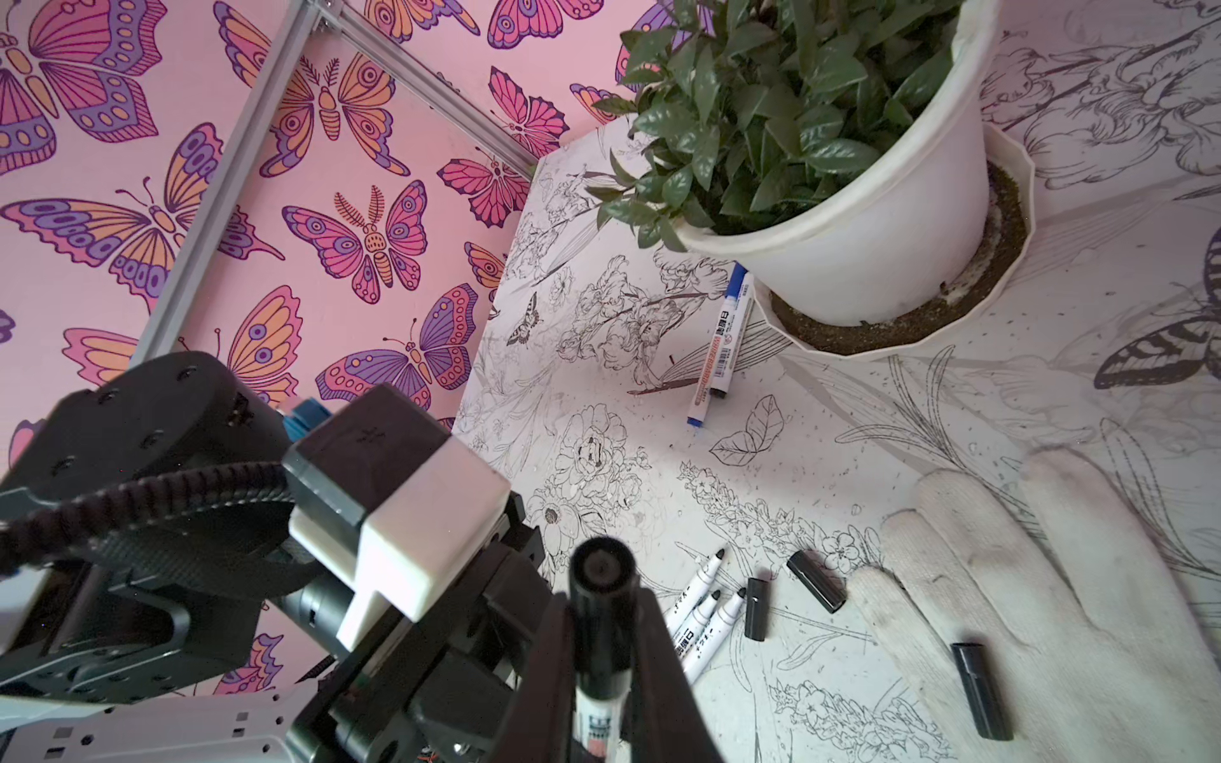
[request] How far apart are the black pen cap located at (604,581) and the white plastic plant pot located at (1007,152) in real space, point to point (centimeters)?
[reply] That's roughly 33.7 cm.
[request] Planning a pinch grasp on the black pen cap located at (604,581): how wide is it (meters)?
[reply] It measures about 0.011 m.
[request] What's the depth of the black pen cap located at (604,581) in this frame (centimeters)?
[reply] It's about 7.5 cm away.
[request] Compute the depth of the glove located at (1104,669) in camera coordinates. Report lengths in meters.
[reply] That's 0.181 m.
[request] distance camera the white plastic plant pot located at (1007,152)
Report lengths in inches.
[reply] It's about 10.0 in away.
